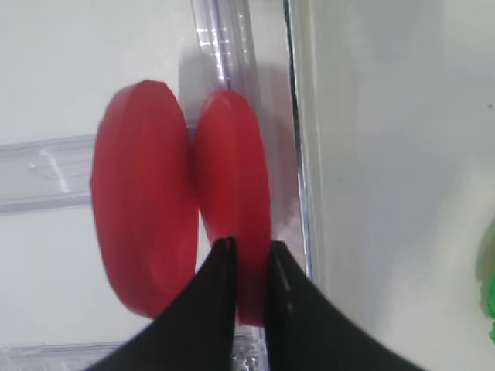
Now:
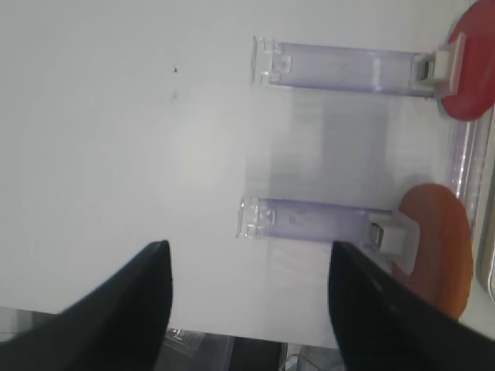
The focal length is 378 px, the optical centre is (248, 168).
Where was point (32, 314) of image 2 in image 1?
out of view
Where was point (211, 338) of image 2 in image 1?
out of view
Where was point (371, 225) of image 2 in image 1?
out of view
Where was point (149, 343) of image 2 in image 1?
on the gripper
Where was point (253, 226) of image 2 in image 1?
out of view
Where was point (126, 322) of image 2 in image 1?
on the gripper
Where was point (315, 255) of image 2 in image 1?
out of view
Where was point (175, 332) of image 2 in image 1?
out of view
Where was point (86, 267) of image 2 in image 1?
out of view
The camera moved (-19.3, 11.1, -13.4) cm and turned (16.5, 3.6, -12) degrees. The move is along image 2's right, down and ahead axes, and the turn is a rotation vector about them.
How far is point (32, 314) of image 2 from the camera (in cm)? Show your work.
Same point in image 1: out of view, so can't triangulate
Estimated depth ~ 34.8 cm
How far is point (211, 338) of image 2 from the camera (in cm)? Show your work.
Same point in image 1: out of view, so can't triangulate
Estimated depth ~ 34.5 cm
